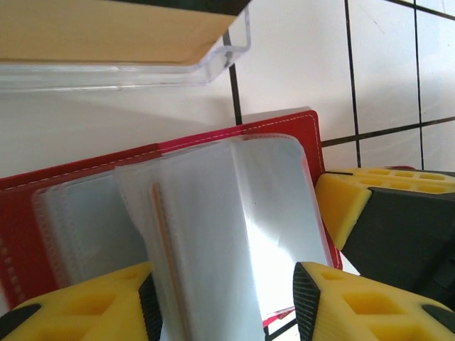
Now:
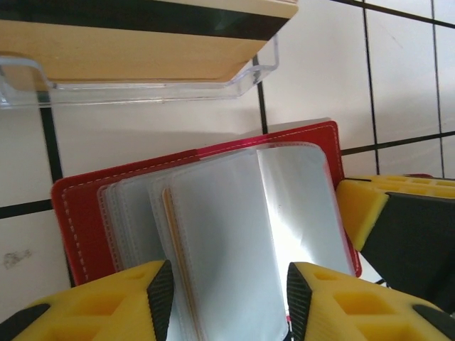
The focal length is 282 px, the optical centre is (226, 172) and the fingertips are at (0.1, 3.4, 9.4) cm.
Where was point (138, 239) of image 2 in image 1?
[84, 250]
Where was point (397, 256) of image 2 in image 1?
[380, 254]
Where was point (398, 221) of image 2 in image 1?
[381, 217]
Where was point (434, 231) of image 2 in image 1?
[418, 228]
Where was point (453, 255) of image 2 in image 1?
[438, 253]
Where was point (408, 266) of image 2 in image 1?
[391, 265]
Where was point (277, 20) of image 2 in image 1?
out of view
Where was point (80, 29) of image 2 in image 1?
out of view
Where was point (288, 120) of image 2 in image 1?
[263, 109]
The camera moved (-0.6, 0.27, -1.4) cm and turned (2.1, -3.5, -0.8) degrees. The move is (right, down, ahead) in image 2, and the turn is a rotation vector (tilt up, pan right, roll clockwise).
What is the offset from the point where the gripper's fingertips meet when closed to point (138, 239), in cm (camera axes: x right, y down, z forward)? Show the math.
Match in image 1: (84, 250)
Lens distortion: small
With the camera's turn undone = (84, 250) rotated by (-2.1, 3.5, 0.8) degrees = (103, 257)
Disparity in x = 103 - 138 = -35 px
Pixels from centre = 103 - 226 = -123 px
Depth = (focal length · move right - pixels from centre · move ahead) / disparity = (282 · (-0.6) - (-123) · (-1.4)) / (-35) = (-169.2 - 172.2) / (-35) = -341.4 / (-35) = 9.8 cm
Right of the camera = (x - centre x) · depth / focal length = (138 - 226) · 9.8 / 282 = -3.1 cm
Down from the camera = (y - centre y) · depth / focal length = (239 - 172) · 9.8 / 282 = 2.3 cm
Offset = (right, down, depth) - fingertips = (-3.1, 2.3, 9.8) - (0.1, 3.4, 9.4) = (-3.2, -1.1, 0.4) cm
Between the fingers? maybe
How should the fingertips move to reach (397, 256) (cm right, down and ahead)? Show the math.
Match in image 1: (380, 254)
Lens distortion: small
With the camera's turn undone = (380, 254) rotated by (-2.1, 3.5, 0.8) degrees = (404, 271)
Disparity in y = 271 - 256 = 15 px
Pixels from centre = 271 - 172 = 99 px
Depth = (focal length · move down - pixels from centre · move ahead) / disparity = (282 · 0.27 - 99 · (-1.4)) / 15 = (76.14 - (-138.6)) / 15 = 214.74 / 15 = 14.3 cm
Right of the camera = (x - centre x) · depth / focal length = (397 - 226) · 14.3 / 282 = 8.7 cm
Down from the camera = (y - centre y) · depth / focal length = (256 - 172) · 14.3 / 282 = 4.3 cm
Offset = (right, down, depth) - fingertips = (8.7, 4.3, 14.3) - (0.1, 3.4, 9.4) = (8.6, 0.9, 4.9) cm
Between the fingers? no
